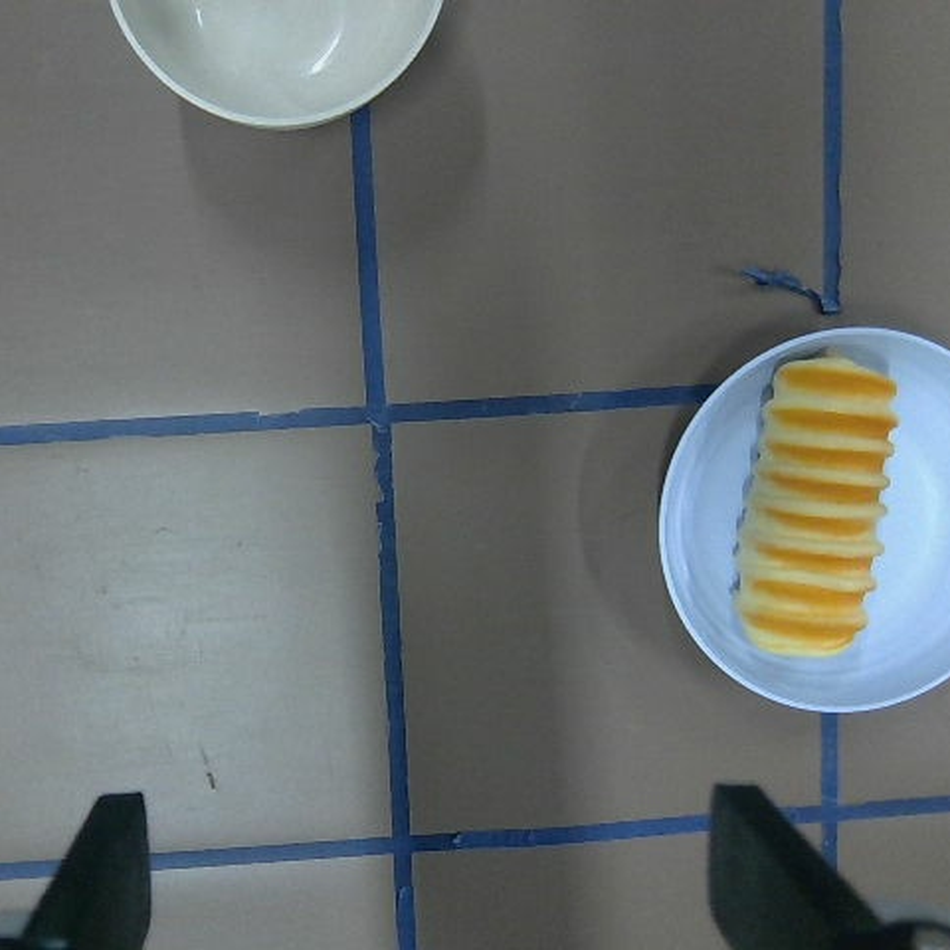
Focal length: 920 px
In the end effector's frame, what is the left/right and up/down move toward the bread @ <816, 503>? I need it in cm. -> right by 21.3, up by 1.2
How far forward of the tool tip is the bread @ <816, 503>, along the tool axis? I need it in cm. -> 29.5
